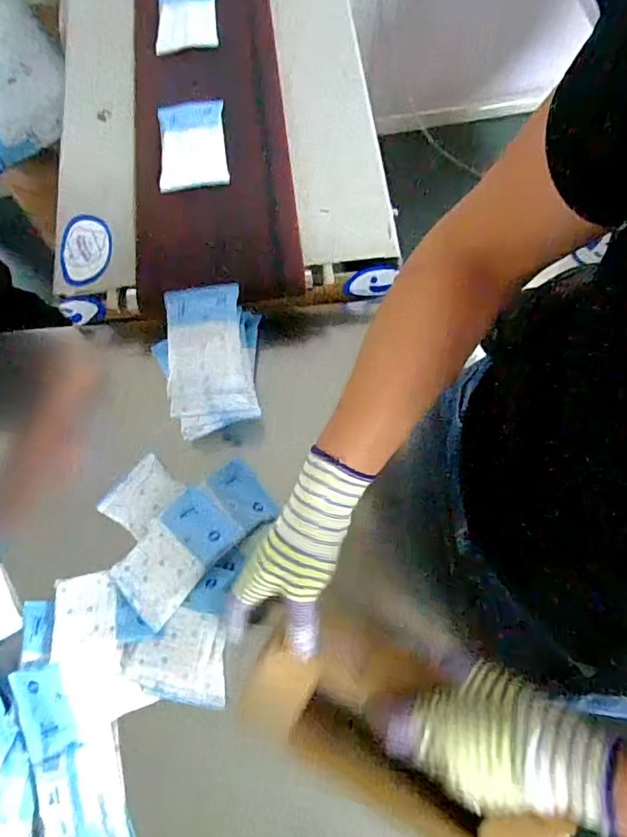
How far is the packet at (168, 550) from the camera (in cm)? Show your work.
Endpoints: (219, 505), (128, 606)
Real size ≈ 14.5 cm
Size in the image = √((219 − 128)² + (606 − 505)²) = 136 px
Focal length ≈ 520 px
Distance = focal length × real size ÷ size in the image = 520 × 14.5 ÷ 136 = 55.4 cm
